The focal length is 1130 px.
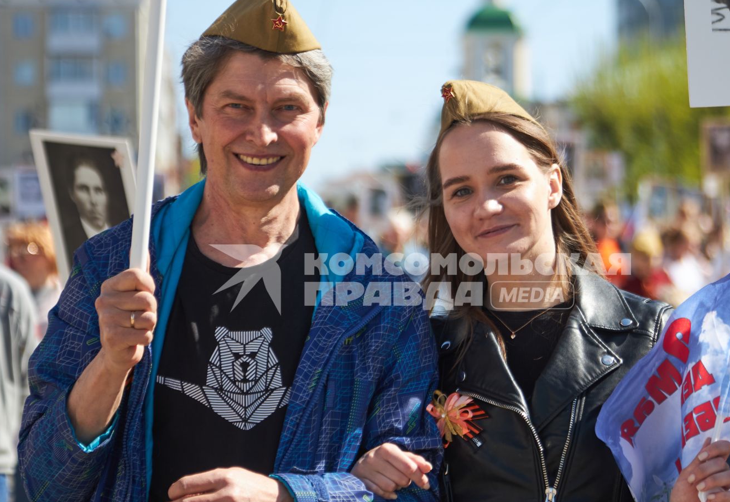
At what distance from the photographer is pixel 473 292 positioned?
296 centimetres

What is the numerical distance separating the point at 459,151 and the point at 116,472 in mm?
1145

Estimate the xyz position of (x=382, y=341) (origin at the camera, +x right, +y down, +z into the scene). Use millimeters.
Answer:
(42, 209, 2614)

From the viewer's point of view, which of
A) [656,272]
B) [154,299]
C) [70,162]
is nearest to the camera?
[154,299]

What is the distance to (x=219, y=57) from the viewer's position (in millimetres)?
2656

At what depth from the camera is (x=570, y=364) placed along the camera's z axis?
2729 millimetres

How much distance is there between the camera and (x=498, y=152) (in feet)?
9.34

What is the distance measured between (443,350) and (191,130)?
2.72ft

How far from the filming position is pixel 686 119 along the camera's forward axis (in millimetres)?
51594

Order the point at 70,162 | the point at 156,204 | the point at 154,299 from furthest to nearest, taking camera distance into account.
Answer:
the point at 70,162, the point at 156,204, the point at 154,299

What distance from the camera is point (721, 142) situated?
21124mm

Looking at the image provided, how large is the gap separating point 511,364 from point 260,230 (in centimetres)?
71

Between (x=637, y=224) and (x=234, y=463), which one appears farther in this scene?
(x=637, y=224)

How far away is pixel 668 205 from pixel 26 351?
66.3 feet

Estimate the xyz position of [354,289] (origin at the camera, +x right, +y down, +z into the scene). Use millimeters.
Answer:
(-25, 91, 2630)

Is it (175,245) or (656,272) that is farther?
(656,272)

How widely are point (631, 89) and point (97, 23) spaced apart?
38090mm

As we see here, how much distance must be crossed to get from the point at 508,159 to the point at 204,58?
78 cm

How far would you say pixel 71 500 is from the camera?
2.47 meters

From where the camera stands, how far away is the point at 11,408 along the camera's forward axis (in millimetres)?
5558

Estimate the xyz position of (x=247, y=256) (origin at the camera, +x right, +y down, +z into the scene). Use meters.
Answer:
(-0.28, 0.01, 2.70)

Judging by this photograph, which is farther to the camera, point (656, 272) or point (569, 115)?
point (569, 115)

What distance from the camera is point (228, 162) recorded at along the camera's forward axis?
8.73ft
